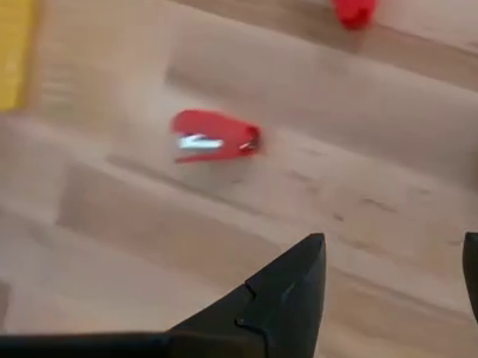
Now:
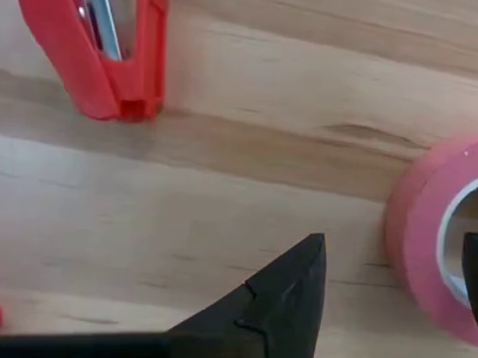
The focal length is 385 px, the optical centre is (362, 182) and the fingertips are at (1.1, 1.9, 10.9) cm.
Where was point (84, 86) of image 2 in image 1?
out of view
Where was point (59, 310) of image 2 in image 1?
[293, 143]
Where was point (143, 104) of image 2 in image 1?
[368, 12]
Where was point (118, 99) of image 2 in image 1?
[358, 7]
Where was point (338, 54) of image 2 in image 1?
out of view
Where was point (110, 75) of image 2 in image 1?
out of view
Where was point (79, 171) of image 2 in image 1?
[321, 58]
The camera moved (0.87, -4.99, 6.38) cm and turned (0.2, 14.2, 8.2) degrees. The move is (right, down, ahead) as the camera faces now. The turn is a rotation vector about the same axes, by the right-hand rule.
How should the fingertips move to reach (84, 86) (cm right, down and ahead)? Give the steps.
Match in image 1: out of view, so can't triangulate
Depth by eye: about 9.9 cm
Right of the camera = (x - centre x) * depth / focal length = (84 - 362) * 9.9 / 385 = -7.1 cm
Down from the camera = (y - centre y) * depth / focal length = (86 - 182) * 9.9 / 385 = -2.5 cm
Offset = (right, down, depth) - fingertips = (-7.1, -2.5, 9.9) - (1.1, 1.9, 10.9) = (-8.2, -4.4, -1.0) cm
Is that point where the fingertips would close? no
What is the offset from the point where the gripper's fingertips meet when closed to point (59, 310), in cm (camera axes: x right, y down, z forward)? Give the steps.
Match in image 1: (293, 143)
Lens distortion: small
Without the rotation = (293, 143) rotated by (-0.2, -14.2, -8.2) degrees = (183, 160)
Disparity in y = 160 - 310 = -150 px
Pixels from centre = 160 - 182 = -22 px
Depth = (focal length * move down - pixels from centre * move ahead) / disparity = (385 * (-4.99) - (-22) * 6.38) / (-150) = (-1921.15 - (-140.36)) / (-150) = -1780.79 / (-150) = 11.9 cm
Right of the camera = (x - centre x) * depth / focal length = (59 - 362) * 11.9 / 385 = -9.4 cm
Down from the camera = (y - centre y) * depth / focal length = (310 - 182) * 11.9 / 385 = 4.0 cm
Offset = (right, down, depth) - fingertips = (-9.4, 4.0, 11.9) - (1.1, 1.9, 10.9) = (-10.5, 2.1, 1.0) cm
Is that point where the fingertips would close? no
